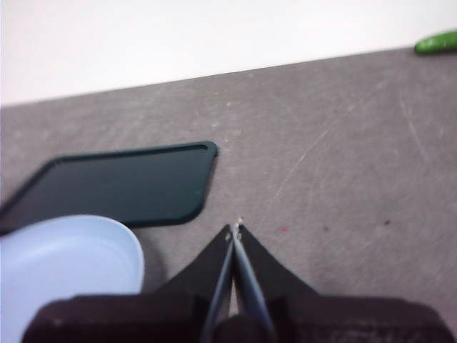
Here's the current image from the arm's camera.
How far above or below the gripper's pointing line is the plate at pixel (65, 257) in the wrist camera image?
Answer:
down by 5.0 inches
How far ahead along the tool axis is the black tray at pixel (122, 182) from the TCP?
Answer:
roughly 10.8 inches
Figure out whether the plate at pixel (65, 257) lies left or right of the hand.
Answer:
left
